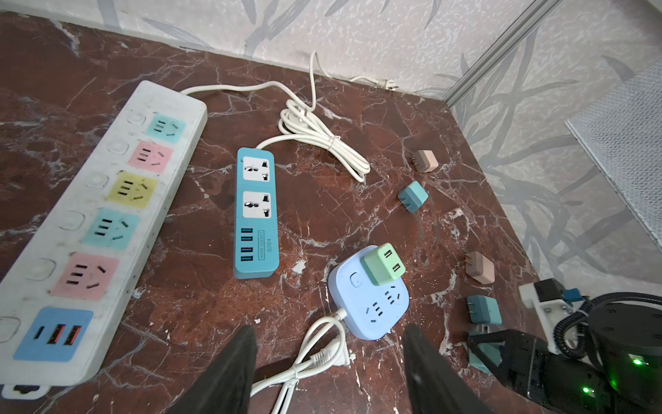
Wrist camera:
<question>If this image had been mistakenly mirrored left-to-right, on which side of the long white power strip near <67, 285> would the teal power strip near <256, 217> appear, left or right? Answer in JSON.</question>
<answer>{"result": "left"}</answer>
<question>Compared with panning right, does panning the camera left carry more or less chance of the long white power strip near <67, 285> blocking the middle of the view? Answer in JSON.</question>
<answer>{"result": "more"}</answer>
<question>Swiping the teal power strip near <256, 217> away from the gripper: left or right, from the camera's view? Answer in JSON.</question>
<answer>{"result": "left"}</answer>
